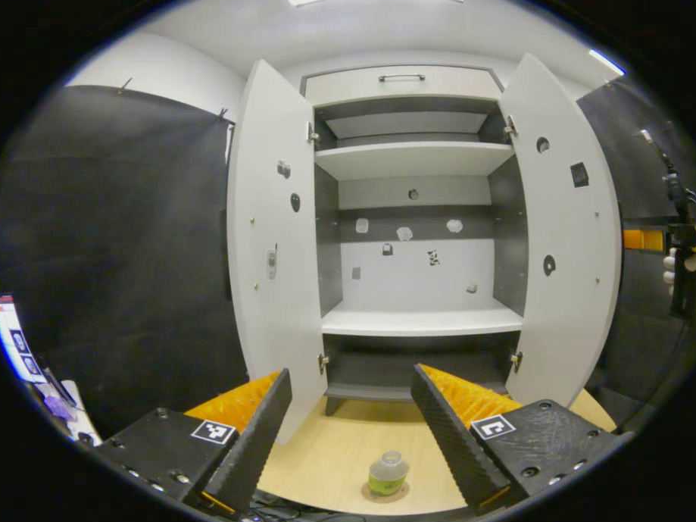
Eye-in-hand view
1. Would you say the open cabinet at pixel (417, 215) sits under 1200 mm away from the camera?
yes
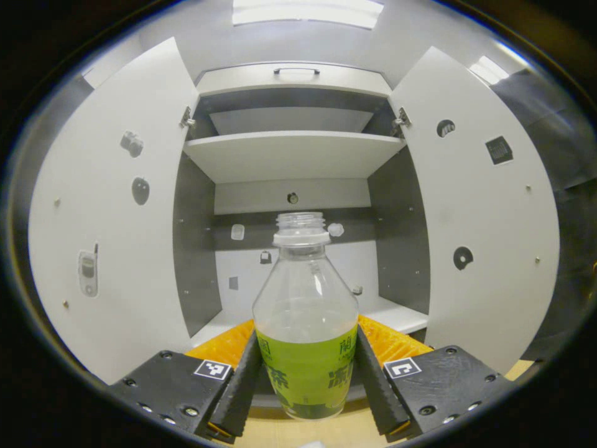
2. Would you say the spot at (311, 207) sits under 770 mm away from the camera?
yes
